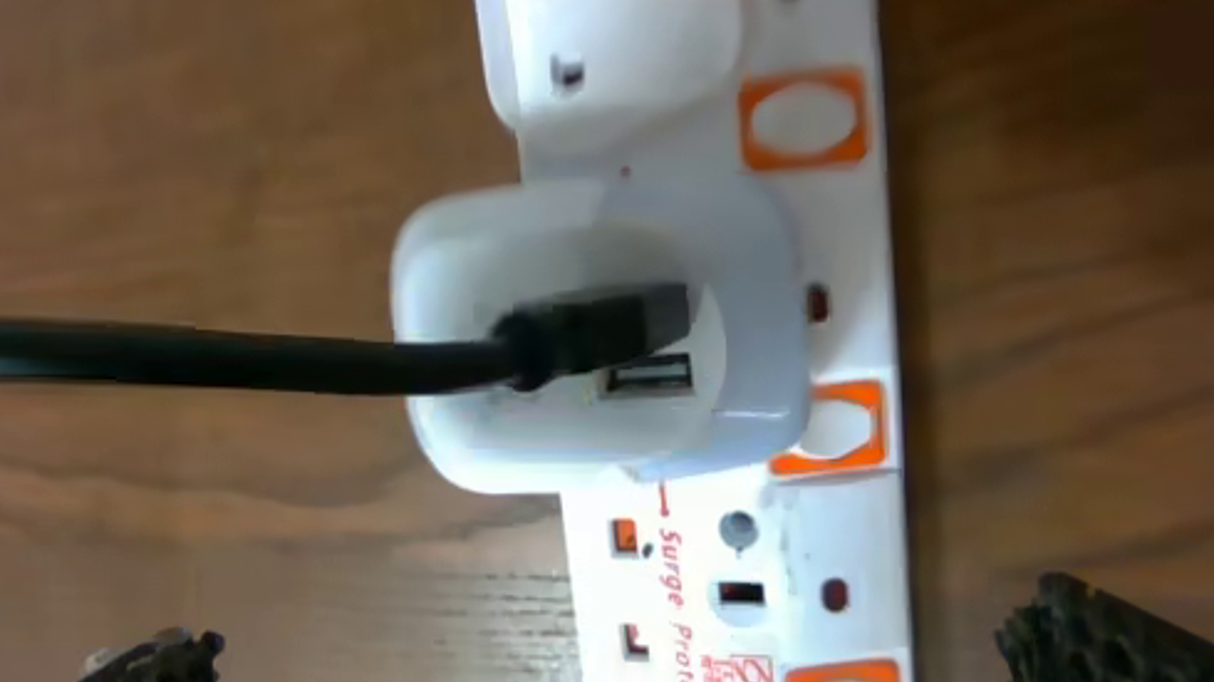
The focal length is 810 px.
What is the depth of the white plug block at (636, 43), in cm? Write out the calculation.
Actual size ≈ 4.7 cm
Opposite edges: (481, 43), (739, 43)
Size in the image = 739 − 481 = 258 px
Depth = focal length × actual size ÷ size in the image = 810 × 4.7 ÷ 258 = 14.8 cm
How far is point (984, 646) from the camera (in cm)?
16.7
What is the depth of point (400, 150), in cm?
19.1
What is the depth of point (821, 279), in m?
0.141
